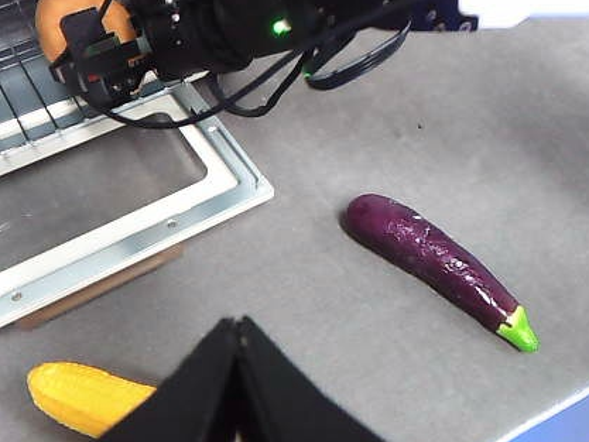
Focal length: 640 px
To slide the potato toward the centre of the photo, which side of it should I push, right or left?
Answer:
left
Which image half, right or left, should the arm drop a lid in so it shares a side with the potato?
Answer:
left
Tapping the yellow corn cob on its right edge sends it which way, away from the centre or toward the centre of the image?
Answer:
away from the centre
